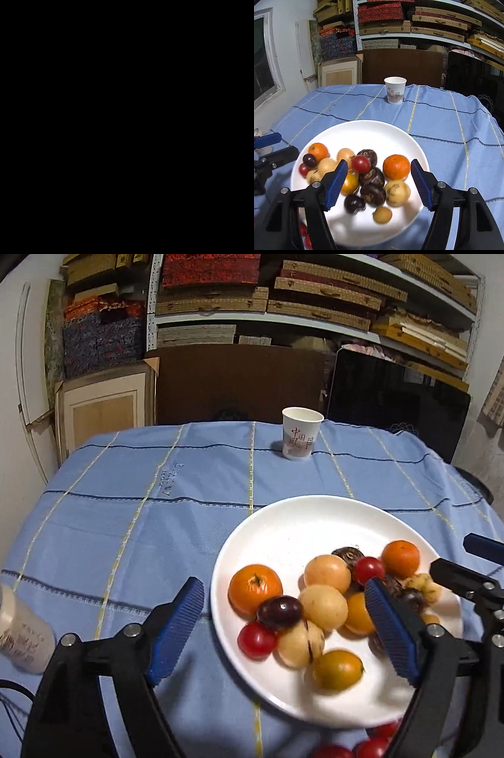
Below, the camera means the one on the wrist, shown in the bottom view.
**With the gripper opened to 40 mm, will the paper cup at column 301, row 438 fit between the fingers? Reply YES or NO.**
NO.

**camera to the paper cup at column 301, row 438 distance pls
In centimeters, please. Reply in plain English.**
In camera coordinates, the paper cup at column 301, row 438 has a depth of 40.4 cm.

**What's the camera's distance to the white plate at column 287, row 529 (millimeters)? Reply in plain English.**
The white plate at column 287, row 529 has a depth from the camera of 280 mm.

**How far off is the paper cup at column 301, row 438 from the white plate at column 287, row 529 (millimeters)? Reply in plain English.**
Going straight from the white plate at column 287, row 529 to the paper cup at column 301, row 438 covers 196 mm.

